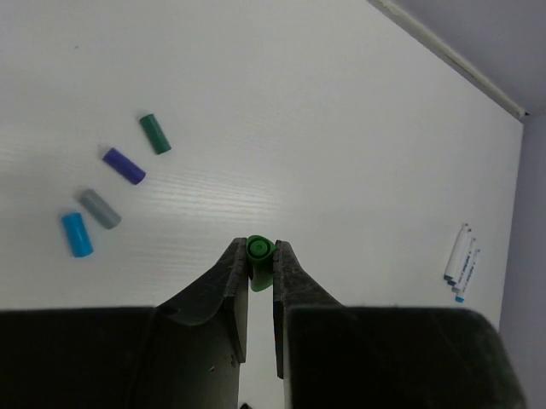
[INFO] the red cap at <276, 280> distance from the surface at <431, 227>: Red cap not found
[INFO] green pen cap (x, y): <259, 260>
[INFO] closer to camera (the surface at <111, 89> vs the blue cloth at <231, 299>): Not visible
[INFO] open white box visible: No
